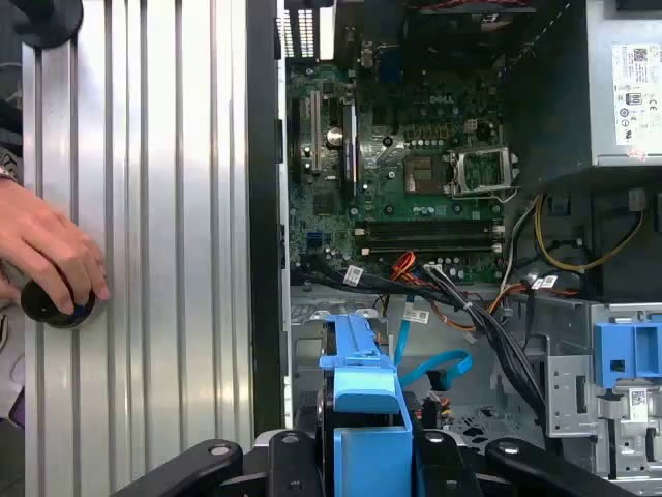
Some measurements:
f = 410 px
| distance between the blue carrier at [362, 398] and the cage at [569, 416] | 26.8 cm |
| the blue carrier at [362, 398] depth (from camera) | 11.4 cm |
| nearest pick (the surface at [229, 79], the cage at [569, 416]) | The cage at [569, 416] |
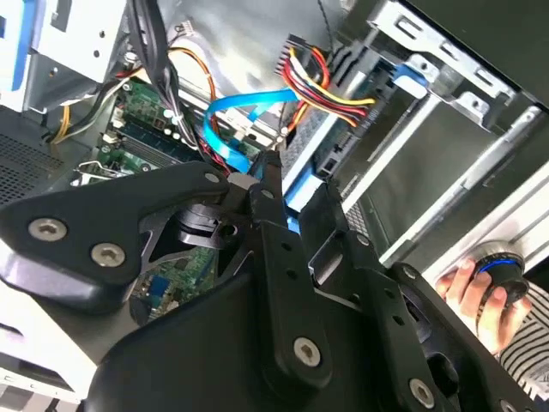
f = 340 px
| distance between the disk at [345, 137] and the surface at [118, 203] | 14.4 cm |
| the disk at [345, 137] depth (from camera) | 19.5 cm |
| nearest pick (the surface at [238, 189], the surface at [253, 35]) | The surface at [238, 189] |
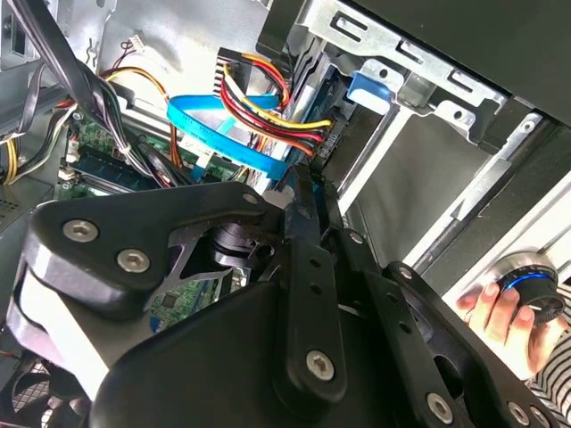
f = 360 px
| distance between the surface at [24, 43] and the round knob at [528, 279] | 50.1 cm |
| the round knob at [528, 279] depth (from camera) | 36.4 cm |
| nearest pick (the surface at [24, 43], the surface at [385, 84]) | The surface at [385, 84] |
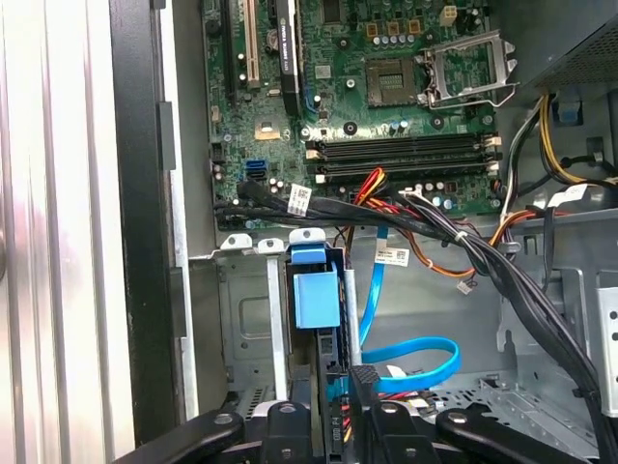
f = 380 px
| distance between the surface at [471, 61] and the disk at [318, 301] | 27.0 cm |
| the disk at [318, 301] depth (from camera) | 18.5 cm |
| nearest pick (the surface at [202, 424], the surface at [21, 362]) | The surface at [202, 424] |
